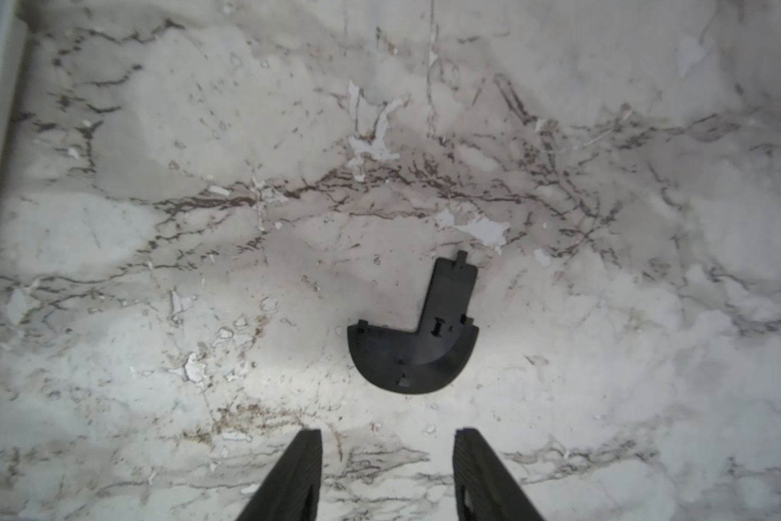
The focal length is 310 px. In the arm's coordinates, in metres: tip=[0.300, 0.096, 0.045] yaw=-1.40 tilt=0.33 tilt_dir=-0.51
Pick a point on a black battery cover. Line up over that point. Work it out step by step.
Black battery cover: at (413, 348)
Spot straight below the gripper: (362, 381)
Offset right in the image ≈ 0.020 m
Offset up in the image ≈ 0.015 m
Image right, in the arm's axes = (cos(yaw), sin(yaw)) = (cos(-1.40), sin(-1.40)) = (0.170, -0.985)
Image up, in the arm's axes = (-sin(yaw), cos(yaw)) = (0.985, 0.170)
Move = offset right × image right + offset up × image up = 0.020 × (0.170, -0.985) + 0.015 × (0.985, 0.170) = (0.018, -0.017) m
Goal = tip + move = (0.300, 0.096) + (0.018, -0.017) = (0.318, 0.079) m
Distance to move = √(0.018² + (-0.017)²) = 0.025 m
Lined up before moving (within 0.02 m)? 0.025 ≥ 0.02, so no
